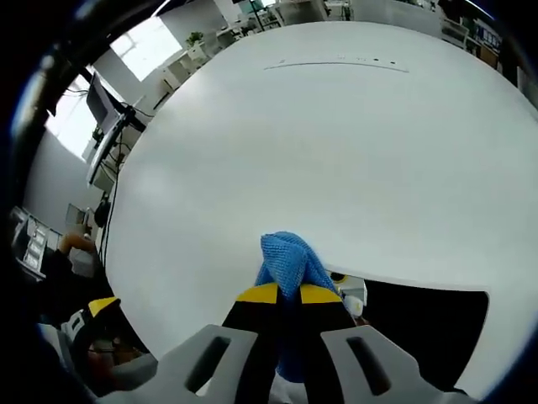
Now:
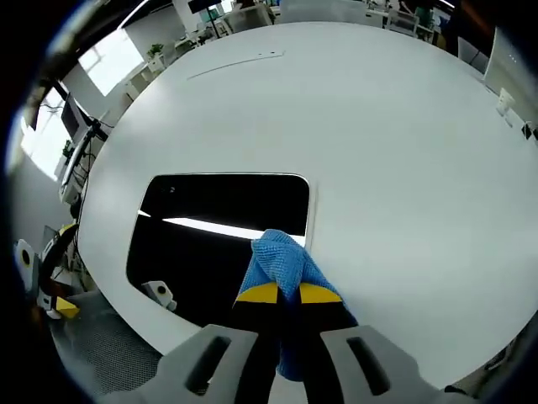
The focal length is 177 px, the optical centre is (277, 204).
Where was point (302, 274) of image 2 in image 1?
on the gripper
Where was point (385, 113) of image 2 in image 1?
[514, 205]
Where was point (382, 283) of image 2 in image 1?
out of view
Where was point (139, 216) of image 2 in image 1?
hidden
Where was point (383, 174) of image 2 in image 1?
out of view
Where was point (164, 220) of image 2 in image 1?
hidden
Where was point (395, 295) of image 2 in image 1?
out of view
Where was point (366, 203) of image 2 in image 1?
out of view
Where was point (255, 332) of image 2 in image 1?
on the gripper
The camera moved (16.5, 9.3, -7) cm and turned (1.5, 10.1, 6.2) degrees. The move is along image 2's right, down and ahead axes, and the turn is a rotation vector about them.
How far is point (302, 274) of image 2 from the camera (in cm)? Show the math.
Same point in image 1: it moves with the camera, so can't triangulate
Estimated depth ≈ 9.8 cm
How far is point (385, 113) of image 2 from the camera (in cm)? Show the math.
Same point in image 1: (514, 205)
Lens distortion: too large to triangulate
Estimated depth ≈ 18.5 cm
